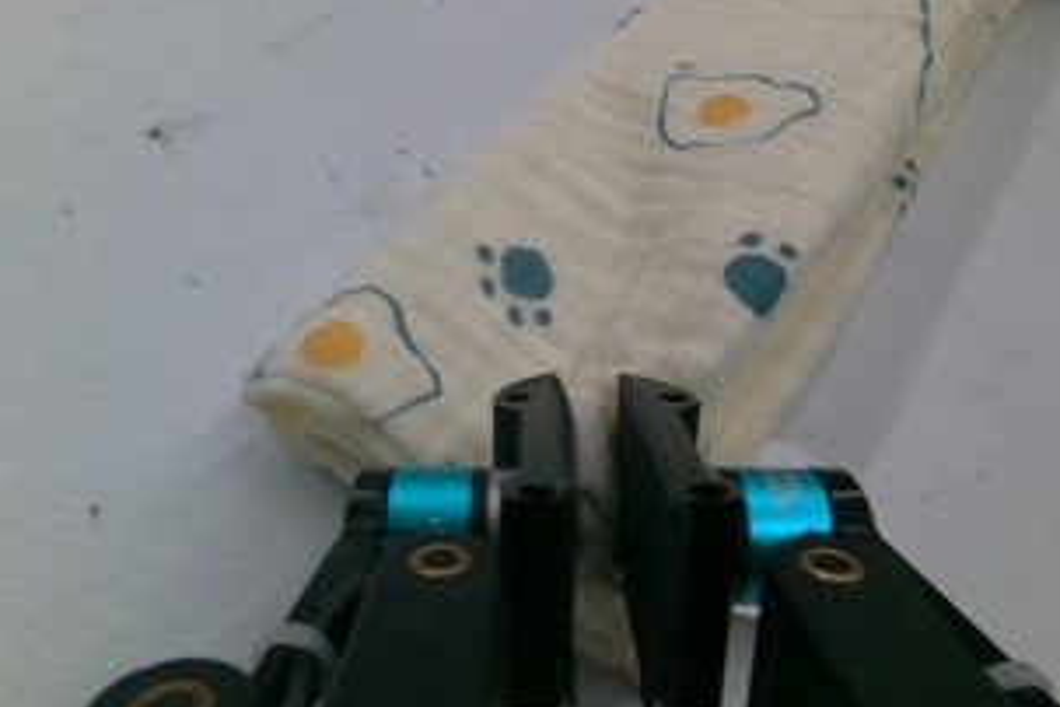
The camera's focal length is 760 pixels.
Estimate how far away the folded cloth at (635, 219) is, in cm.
15.2
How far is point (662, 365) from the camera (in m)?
0.12
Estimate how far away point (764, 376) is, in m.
0.14
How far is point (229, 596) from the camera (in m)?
0.11
